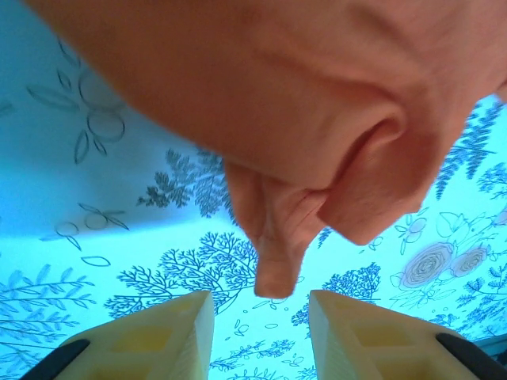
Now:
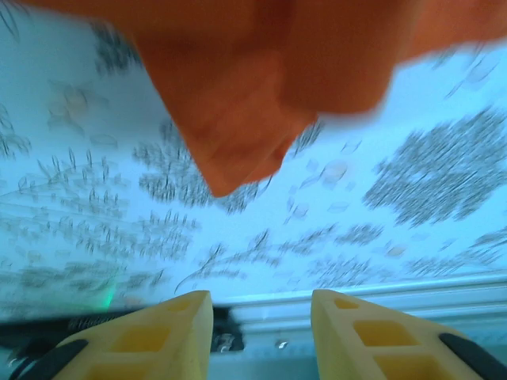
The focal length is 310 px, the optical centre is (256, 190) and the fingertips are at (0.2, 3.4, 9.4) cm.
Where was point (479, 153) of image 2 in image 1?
[366, 287]
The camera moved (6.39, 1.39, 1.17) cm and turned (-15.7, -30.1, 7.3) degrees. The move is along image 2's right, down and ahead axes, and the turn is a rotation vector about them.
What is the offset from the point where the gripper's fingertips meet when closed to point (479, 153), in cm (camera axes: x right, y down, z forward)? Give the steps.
Match in image 1: (366, 287)
Lens distortion: small
With the camera's turn undone = (366, 287) rotated by (15.7, 30.1, -7.3) degrees = (618, 186)
Parallax in x = 618 - 479 = 139 px
Pixels from centre = 618 - 256 = 362 px
Depth = (focal length * move right - pixels from centre * move ahead) / parallax = (310 * 6.39 - 362 * 1.17) / 139 = (1980.9 - 423.54) / 139 = 1557.36 / 139 = 11.2 cm
Right of the camera = (x - centre x) * depth / focal length = (479 - 256) * 11.2 / 310 = 8.1 cm
Down from the camera = (y - centre y) * depth / focal length = (153 - 190) * 11.2 / 310 = -1.3 cm
From the fingertips = (right, down, depth) - fingertips = (8.1, -1.3, 11.2) - (0.2, 3.4, 9.4) = (7.9, -4.7, 1.8) cm
If I closed now, would that point be between the fingertips? no
